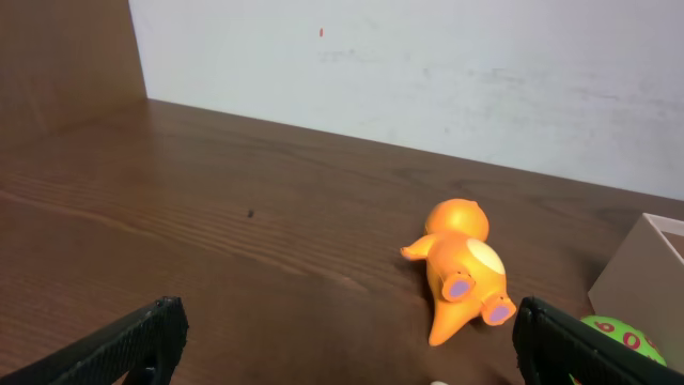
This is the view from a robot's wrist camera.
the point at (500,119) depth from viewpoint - 56.5 centimeters
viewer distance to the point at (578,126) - 54.2 centimeters
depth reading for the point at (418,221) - 43.4 centimeters
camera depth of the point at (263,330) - 28.3 centimeters
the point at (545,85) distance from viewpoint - 52.4 centimeters
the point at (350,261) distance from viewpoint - 36.3 centimeters
